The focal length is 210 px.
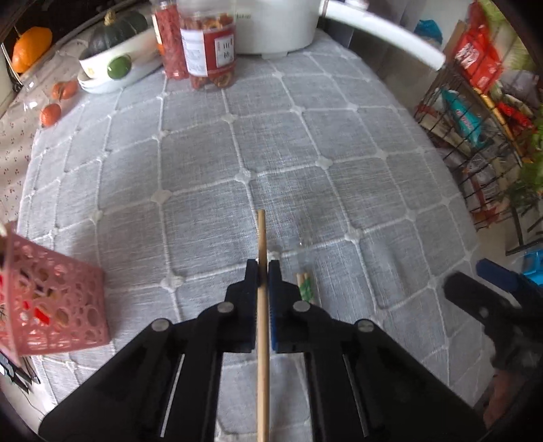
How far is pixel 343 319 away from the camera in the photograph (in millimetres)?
131

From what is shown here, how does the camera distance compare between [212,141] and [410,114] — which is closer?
[212,141]

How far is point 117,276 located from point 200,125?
15.8cm

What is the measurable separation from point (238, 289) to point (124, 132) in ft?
0.692

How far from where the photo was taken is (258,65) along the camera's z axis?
228mm

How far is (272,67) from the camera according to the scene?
0.746 ft

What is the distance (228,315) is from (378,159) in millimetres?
197

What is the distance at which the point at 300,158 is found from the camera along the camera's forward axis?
17.8 cm

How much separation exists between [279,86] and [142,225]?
0.209 meters

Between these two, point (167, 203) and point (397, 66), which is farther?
point (397, 66)

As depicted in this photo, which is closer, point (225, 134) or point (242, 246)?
point (242, 246)

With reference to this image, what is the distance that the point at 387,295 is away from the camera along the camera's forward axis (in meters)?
0.137

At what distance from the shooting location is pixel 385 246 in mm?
153

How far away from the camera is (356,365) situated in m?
0.048

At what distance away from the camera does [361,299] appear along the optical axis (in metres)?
0.137

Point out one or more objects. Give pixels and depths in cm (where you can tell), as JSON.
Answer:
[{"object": "worktop", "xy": [305, 143], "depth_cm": 18.5}, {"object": "white pot", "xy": [278, 24]}, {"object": "pink basket", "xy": [51, 299]}, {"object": "wrapped chopsticks", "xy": [305, 289]}, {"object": "white bowl", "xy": [97, 67]}, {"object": "table", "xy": [203, 153], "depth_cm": 17.5}]

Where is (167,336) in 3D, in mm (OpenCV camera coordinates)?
(-31, 39, 54)

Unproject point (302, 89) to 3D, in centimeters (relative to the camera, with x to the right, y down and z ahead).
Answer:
(4.8, -14.8, 21.3)
